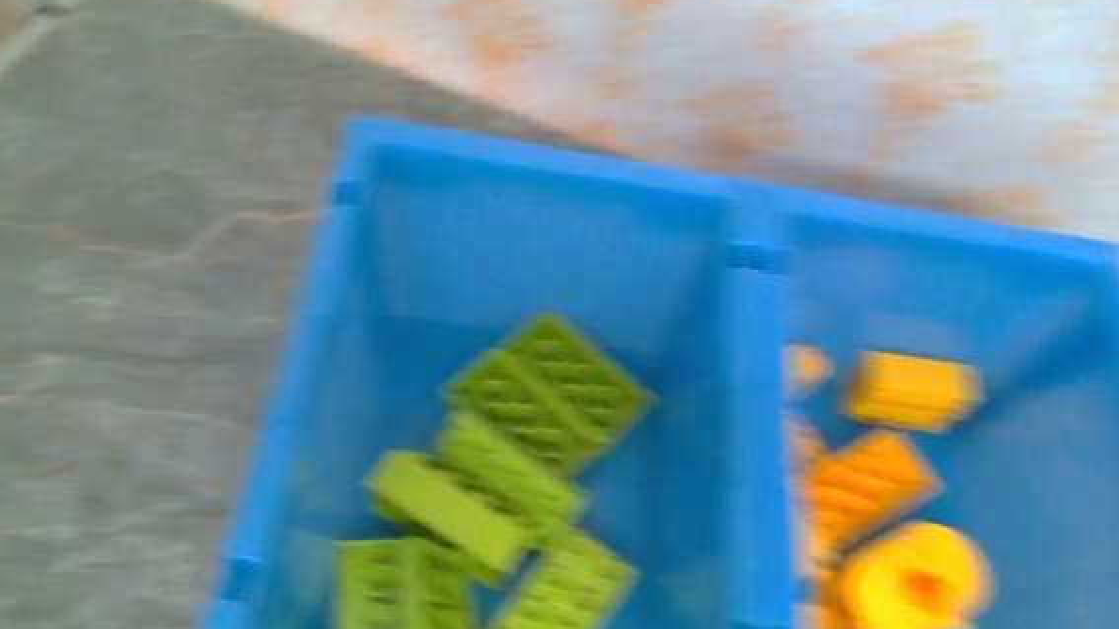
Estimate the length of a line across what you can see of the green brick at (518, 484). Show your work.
True size ≈ 6.5 cm
Opposite edges: (448, 424), (568, 527)
Size in pixels = √((568 - 448)² + (527 - 424)²) = 158 px
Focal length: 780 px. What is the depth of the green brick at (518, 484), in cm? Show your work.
Distance = focal length · true size / size in pixels = 780 · 6.5 / 158 = 32.1 cm
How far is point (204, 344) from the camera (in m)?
0.358
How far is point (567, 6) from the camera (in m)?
0.396
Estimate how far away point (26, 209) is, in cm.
37.7
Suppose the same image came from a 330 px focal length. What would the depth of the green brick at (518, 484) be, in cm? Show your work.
Distance = focal length · true size / size in pixels = 330 · 6.5 / 158 = 13.6 cm
